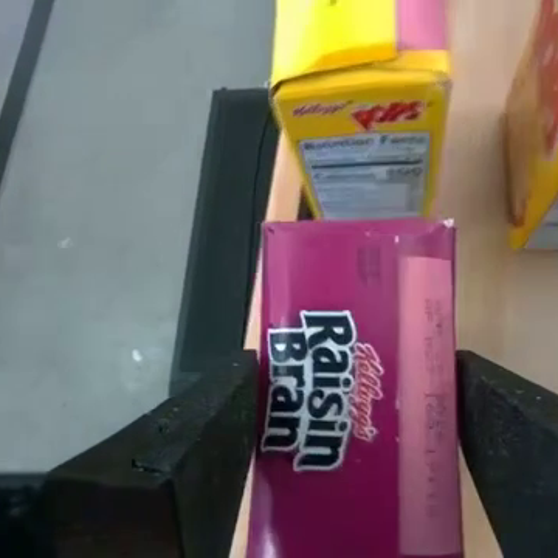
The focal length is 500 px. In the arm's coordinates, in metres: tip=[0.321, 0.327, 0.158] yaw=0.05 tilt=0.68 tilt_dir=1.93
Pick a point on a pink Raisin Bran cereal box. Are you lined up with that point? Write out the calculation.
Pink Raisin Bran cereal box: at (355, 498)
Where the gripper would land if lowered straight down: (356, 371)
Gap right in the picture ≈ 0.002 m
Gap up in the picture ≈ -0.024 m
Picture right, in the arm's axes = (cos(yaw), sin(yaw)) = (cos(0.05), sin(0.05)) = (0.999, 0.050)
Picture up, in the arm's axes = (-sin(yaw), cos(yaw)) = (-0.050, 0.999)
Move = gap right × picture right + gap up × picture up = 0.002 × (0.999, 0.050) + (-0.024) × (-0.050, 0.999) = (0.003, -0.024) m
Goal = tip + move = (0.321, 0.327) + (0.003, -0.024) = (0.324, 0.303) m
Length of the move = √(0.003² + (-0.024)²) = 0.024 m
Lined up (within 0.02 m)? 0.024 ≥ 0.02, so no
